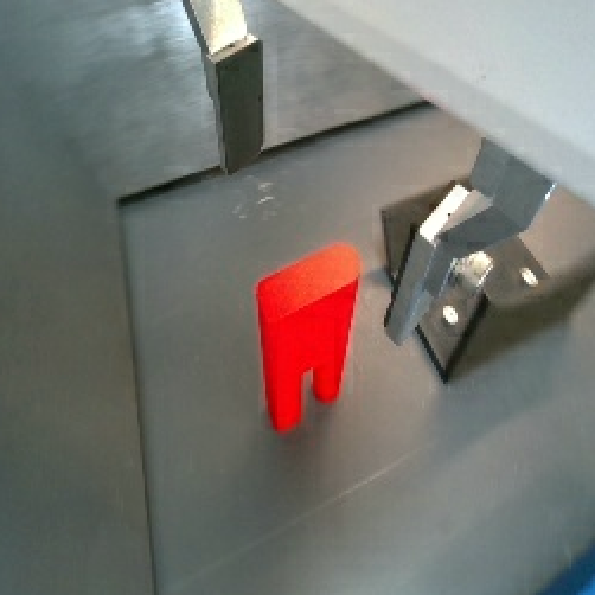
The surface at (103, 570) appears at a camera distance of 7.3 inches.
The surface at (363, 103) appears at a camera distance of 15.5 inches.
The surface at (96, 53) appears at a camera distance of 12.6 inches.
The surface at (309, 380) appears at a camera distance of 10.5 inches.
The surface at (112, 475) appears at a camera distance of 8.3 inches.
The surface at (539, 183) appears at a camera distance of 3.2 inches.
